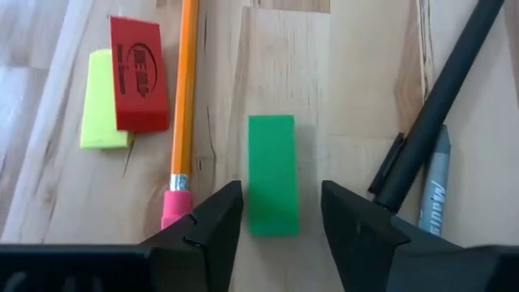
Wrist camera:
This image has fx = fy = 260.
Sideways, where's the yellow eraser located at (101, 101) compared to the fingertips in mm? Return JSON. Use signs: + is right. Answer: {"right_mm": -79}
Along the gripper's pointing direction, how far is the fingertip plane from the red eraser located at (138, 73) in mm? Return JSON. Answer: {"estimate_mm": 13}
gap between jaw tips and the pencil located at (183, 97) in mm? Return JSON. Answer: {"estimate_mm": 58}
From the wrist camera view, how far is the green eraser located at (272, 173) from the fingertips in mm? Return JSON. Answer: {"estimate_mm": 17}
